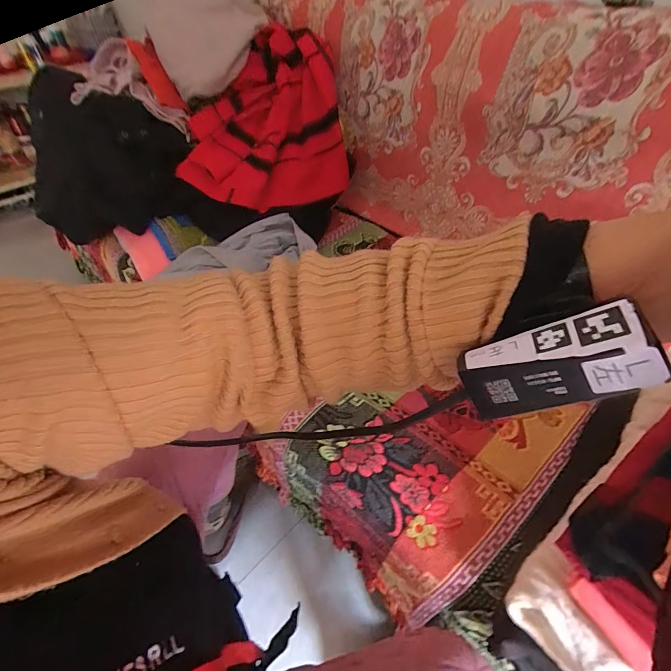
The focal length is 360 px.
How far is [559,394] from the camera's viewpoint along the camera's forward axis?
14.0 cm

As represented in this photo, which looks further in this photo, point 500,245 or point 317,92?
point 317,92

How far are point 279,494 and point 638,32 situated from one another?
0.95m

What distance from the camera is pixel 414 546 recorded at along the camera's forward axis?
0.48 meters

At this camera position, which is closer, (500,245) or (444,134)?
(500,245)

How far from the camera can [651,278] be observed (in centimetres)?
14.9

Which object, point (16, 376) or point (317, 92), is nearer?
point (16, 376)

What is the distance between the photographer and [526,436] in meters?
0.56

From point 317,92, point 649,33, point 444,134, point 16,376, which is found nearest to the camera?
point 16,376

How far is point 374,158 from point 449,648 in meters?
0.89

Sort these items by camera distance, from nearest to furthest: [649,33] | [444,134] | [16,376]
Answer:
1. [16,376]
2. [649,33]
3. [444,134]

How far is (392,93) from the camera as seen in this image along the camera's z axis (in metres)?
0.75

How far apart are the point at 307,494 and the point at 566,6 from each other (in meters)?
0.90

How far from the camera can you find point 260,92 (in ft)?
2.61

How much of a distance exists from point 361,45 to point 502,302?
858mm

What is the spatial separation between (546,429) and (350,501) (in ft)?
1.06

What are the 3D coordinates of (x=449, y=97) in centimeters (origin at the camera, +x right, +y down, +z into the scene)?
(21.4, -44.8, 68.5)

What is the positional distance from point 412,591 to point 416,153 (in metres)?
0.81

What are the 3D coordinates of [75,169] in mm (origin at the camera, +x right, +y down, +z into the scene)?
(-602, -385, 844)

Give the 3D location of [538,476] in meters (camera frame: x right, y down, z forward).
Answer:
(0.286, 0.198, 0.512)

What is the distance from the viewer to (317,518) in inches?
27.36

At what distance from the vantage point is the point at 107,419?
16.7cm

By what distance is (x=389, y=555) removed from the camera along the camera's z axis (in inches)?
20.78
